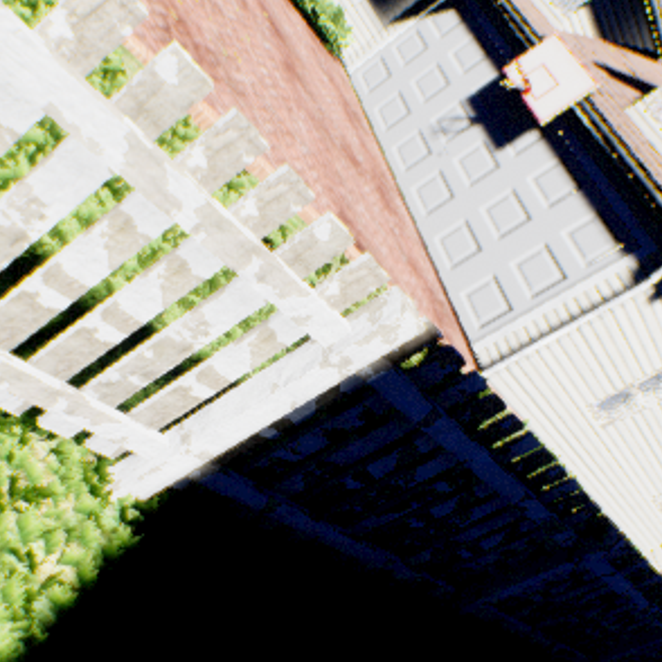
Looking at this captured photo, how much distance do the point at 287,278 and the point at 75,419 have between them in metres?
0.89

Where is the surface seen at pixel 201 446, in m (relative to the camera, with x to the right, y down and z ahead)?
(-0.47, 0.43, 2.54)

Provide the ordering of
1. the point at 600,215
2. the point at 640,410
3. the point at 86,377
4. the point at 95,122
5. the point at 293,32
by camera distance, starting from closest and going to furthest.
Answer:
the point at 95,122, the point at 86,377, the point at 600,215, the point at 640,410, the point at 293,32

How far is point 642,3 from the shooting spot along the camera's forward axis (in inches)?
563

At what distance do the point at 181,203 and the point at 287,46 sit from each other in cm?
1164

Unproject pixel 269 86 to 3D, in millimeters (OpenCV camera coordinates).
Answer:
(-817, -3074, 9675)

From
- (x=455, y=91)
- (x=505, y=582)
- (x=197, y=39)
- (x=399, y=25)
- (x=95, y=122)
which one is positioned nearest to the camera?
(x=95, y=122)

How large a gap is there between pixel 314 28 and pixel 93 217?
14.3 m

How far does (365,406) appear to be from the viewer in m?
2.74

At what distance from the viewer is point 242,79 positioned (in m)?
8.61

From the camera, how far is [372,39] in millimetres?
17657

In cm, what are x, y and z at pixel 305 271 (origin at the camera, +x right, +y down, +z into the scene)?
(-8, -17, 218)

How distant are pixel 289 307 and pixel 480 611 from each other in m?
3.33

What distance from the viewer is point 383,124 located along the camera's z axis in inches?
628

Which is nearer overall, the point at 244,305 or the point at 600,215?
the point at 244,305

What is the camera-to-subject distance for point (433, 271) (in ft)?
43.2

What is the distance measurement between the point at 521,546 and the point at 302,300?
2.60 metres

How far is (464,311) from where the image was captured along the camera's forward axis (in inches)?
482

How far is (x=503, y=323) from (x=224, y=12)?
6037 millimetres

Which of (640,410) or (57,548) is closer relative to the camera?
(57,548)

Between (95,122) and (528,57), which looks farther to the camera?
(528,57)

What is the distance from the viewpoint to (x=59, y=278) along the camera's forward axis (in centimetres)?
199

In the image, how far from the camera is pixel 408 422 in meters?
2.89
